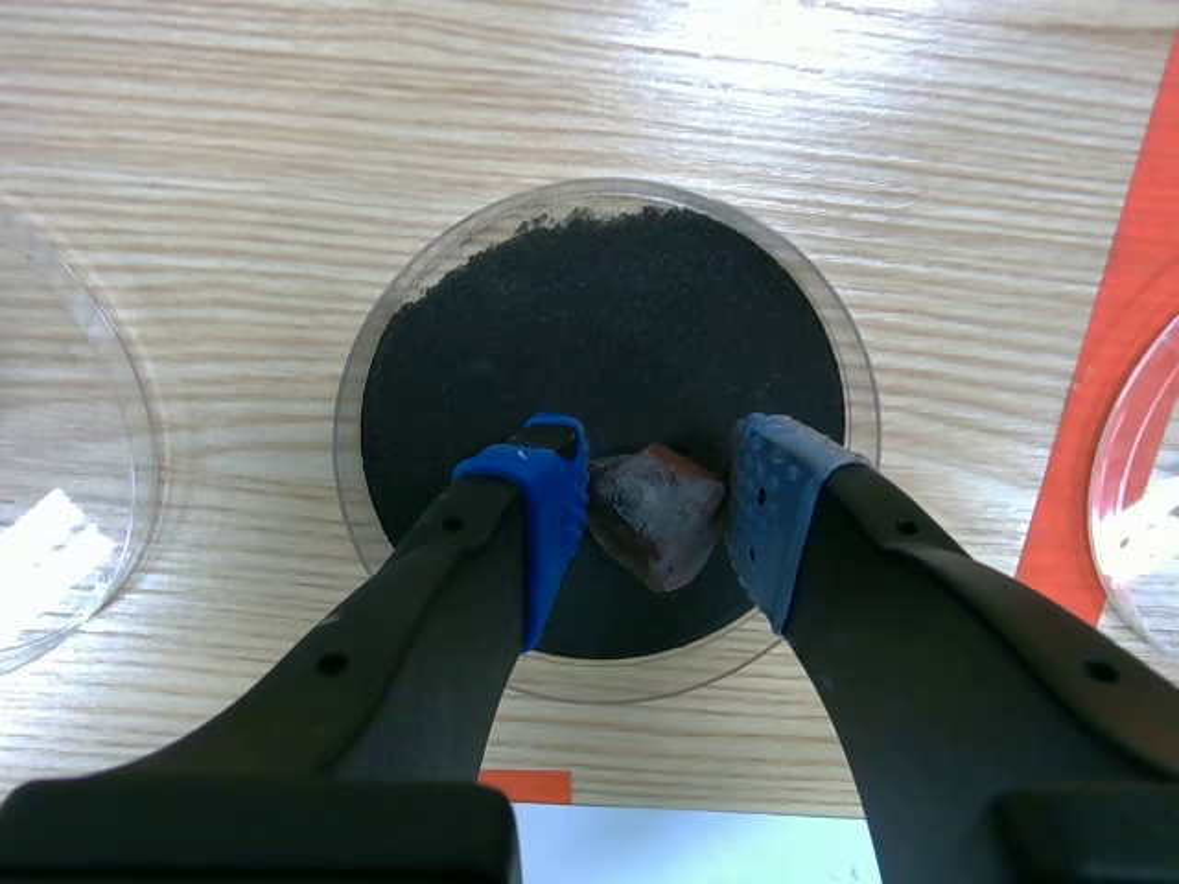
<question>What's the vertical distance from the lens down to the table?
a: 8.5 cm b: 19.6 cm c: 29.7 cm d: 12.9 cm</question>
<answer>d</answer>
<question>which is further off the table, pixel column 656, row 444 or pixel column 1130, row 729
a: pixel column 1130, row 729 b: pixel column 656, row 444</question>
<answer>a</answer>
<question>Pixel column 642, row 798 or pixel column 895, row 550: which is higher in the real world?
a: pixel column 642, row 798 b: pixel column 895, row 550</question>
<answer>b</answer>
